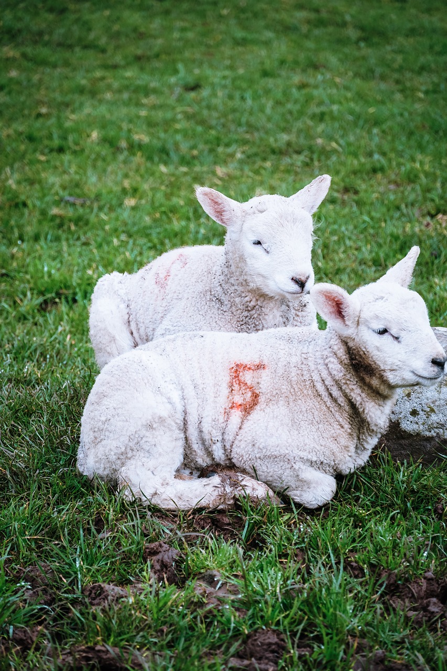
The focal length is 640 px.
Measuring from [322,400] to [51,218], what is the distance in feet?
16.4

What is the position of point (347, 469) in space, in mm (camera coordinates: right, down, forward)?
(671, 724, 3480)

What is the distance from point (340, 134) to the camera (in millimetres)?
9070

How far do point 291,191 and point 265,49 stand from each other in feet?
22.2

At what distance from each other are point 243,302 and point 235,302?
0.06 meters

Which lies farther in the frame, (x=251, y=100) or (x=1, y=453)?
(x=251, y=100)

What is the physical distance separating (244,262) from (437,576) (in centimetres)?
208

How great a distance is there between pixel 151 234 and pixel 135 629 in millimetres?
5021

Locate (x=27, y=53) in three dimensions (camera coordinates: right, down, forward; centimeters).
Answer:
(-387, -556, 1271)

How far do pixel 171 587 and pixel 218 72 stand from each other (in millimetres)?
10583

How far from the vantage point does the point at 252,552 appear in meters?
3.13

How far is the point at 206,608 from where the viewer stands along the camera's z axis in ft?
8.67

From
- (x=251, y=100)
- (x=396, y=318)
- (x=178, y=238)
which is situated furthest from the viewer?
(x=251, y=100)

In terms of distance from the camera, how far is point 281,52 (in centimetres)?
1258

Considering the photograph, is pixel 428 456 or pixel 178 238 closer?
pixel 428 456

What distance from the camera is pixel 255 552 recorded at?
311 cm

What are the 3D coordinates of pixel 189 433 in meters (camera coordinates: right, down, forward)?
(-0.18, 0.52, 3.44)

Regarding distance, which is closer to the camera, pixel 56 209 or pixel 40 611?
pixel 40 611

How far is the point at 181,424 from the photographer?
341 centimetres

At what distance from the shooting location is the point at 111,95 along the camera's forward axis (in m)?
11.0

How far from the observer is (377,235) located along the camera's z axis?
22.1 ft

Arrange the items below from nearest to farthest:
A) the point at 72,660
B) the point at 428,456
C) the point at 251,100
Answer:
the point at 72,660
the point at 428,456
the point at 251,100

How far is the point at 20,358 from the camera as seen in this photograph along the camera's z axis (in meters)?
5.18
